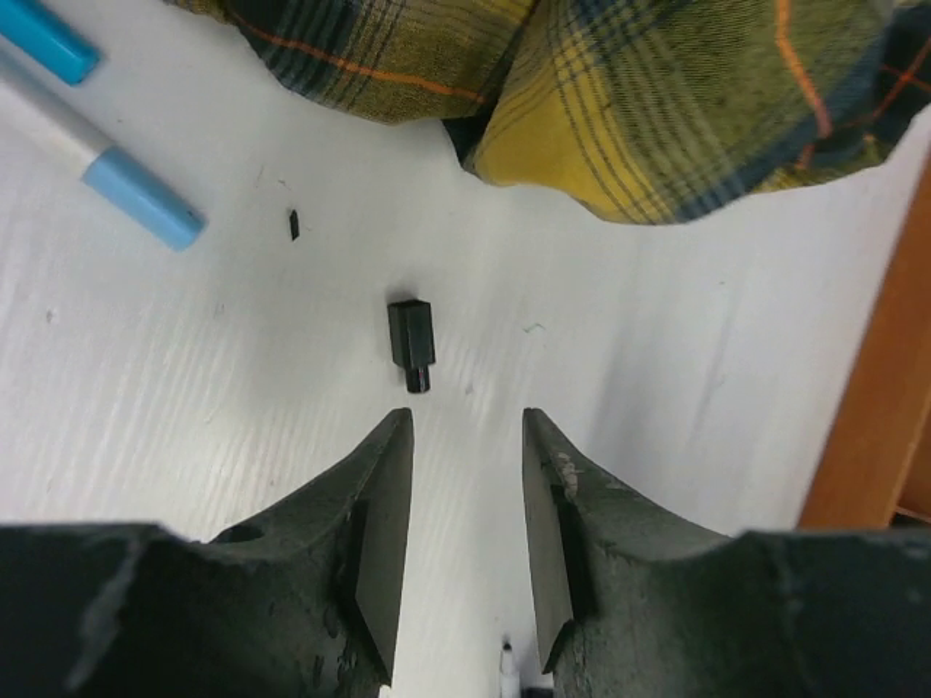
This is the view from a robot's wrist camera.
[request] Is the blue cap seen at (118, 178) inside 0.2 m of the manipulator's finger tips?
[reply] yes
